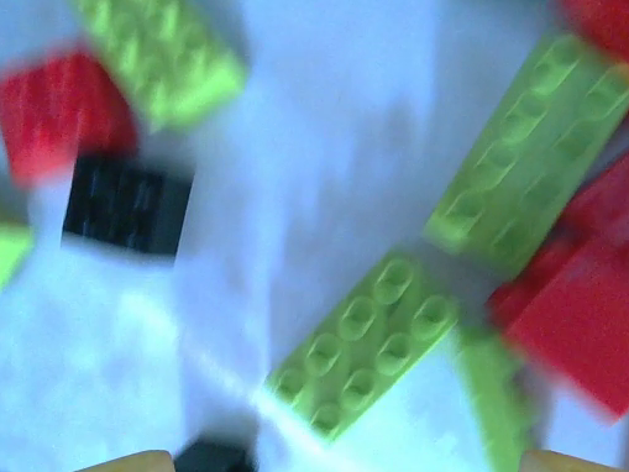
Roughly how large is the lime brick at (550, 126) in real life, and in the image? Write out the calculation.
Actual span: about 6.5 cm
Edges: (472, 255), (597, 51)
Apparent span = sqrt((597 - 472)^2 + (255 - 51)^2) = 239 px
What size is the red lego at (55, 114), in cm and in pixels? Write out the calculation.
Actual span: about 4.2 cm
Edges: (1, 131), (120, 94)
Apparent span = sqrt((120 - 1)^2 + (131 - 94)^2) = 125 px
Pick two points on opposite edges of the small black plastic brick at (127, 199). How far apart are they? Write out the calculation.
Actual span: about 2.7 cm
Edges: (118, 244), (136, 162)
Apparent span = sqrt((136 - 118)^2 + (244 - 162)^2) = 84 px
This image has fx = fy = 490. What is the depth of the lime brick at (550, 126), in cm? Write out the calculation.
Depth = focal length * actual span / apparent span = 490 * 6.5 / 239 = 13.3 cm
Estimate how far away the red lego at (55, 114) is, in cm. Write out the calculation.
Depth = focal length * actual span / apparent span = 490 * 4.2 / 125 = 16.5 cm
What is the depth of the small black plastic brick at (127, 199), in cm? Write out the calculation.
Depth = focal length * actual span / apparent span = 490 * 2.7 / 84 = 15.8 cm
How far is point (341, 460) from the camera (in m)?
0.170
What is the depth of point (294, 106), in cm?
16.5
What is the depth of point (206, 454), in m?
0.163
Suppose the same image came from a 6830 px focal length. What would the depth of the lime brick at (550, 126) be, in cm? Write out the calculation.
Depth = focal length * actual span / apparent span = 6830 * 6.5 / 239 = 185.8 cm
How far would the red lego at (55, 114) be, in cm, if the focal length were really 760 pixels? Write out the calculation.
Depth = focal length * actual span / apparent span = 760 * 4.2 / 125 = 25.5 cm
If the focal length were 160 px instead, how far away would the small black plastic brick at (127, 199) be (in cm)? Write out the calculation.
Depth = focal length * actual span / apparent span = 160 * 2.7 / 84 = 5.1 cm
